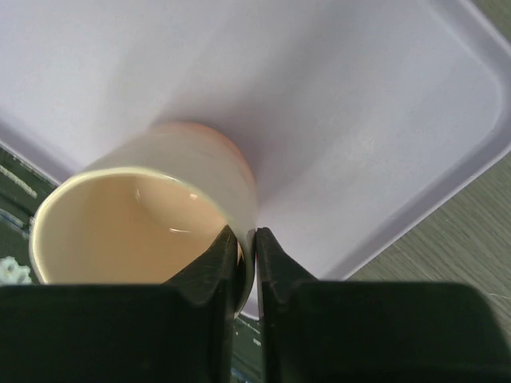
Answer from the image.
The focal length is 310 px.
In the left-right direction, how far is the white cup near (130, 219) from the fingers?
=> Left by 7cm
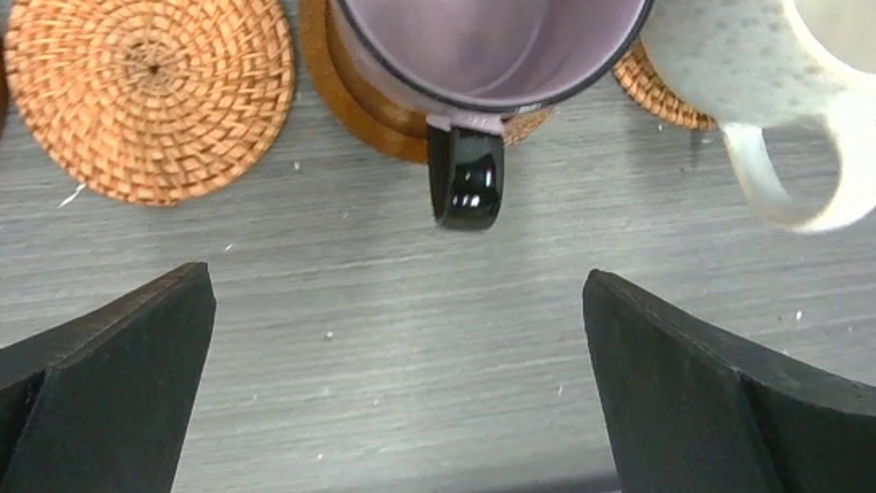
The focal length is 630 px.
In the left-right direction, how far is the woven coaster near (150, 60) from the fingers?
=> Left by 10cm
